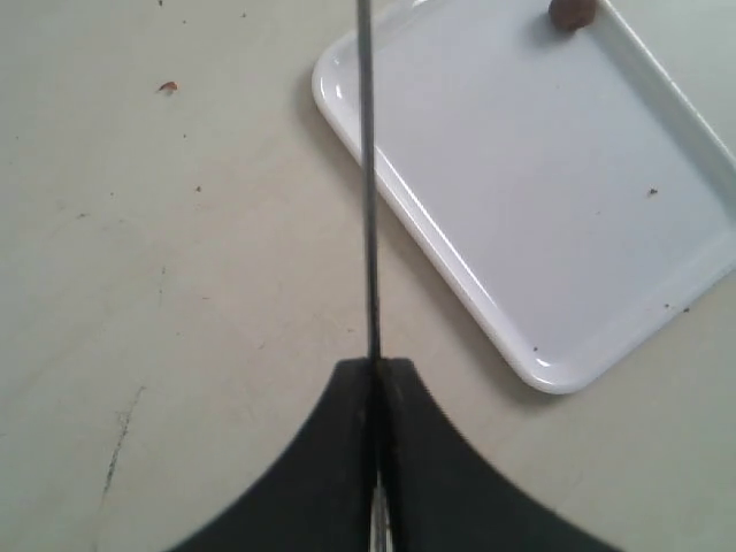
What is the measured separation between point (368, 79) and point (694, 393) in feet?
0.91

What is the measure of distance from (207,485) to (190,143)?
0.20 m

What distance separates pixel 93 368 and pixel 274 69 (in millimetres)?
212

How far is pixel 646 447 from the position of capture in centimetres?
34.3

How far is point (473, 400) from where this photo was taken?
342 millimetres

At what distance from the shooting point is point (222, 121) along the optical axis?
1.169 ft

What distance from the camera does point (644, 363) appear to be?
34.9 cm

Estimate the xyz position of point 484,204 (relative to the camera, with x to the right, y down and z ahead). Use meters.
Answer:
(0.075, -0.029, 0.355)

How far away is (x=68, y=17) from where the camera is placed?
36.1 cm

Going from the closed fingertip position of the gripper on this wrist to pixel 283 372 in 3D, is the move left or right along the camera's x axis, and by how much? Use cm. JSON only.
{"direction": "left", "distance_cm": 5.1}

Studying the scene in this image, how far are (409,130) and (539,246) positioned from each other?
0.11 metres

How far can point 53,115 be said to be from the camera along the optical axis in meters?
0.35

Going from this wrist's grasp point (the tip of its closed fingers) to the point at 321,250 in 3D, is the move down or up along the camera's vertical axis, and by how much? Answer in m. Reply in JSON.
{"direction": "up", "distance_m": 0.032}

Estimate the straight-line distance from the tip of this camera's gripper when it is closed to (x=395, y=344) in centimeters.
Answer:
22.7

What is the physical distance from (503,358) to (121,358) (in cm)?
22.8

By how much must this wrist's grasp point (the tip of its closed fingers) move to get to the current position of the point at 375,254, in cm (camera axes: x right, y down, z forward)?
(0.4, -2.9, 22.9)

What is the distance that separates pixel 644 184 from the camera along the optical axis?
1.183 feet

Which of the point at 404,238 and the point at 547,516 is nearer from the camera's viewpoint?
the point at 547,516

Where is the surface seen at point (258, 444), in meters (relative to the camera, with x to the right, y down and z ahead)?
(-0.063, 0.114, 0.334)

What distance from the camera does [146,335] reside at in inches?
13.36

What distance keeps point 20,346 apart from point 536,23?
37.5 centimetres

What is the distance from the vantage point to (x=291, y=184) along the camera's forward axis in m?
0.35

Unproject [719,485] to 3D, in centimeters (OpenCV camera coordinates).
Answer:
(21.2, 14.1, 34.3)

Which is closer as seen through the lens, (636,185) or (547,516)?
(547,516)

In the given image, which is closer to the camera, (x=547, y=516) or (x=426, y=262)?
(x=547, y=516)
